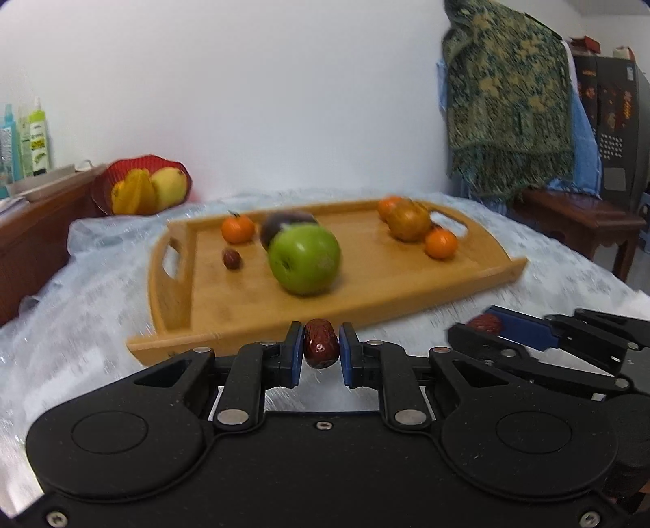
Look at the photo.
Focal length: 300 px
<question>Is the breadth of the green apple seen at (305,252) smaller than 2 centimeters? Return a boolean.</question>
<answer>false</answer>
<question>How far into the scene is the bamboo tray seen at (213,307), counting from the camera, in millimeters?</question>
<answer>242 millimeters</answer>
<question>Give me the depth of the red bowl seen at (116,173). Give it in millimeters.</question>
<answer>538 millimeters</answer>
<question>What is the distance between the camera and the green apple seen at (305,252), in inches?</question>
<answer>9.2 inches</answer>
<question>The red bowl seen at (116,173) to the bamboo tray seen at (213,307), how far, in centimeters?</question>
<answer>51.9 centimeters</answer>
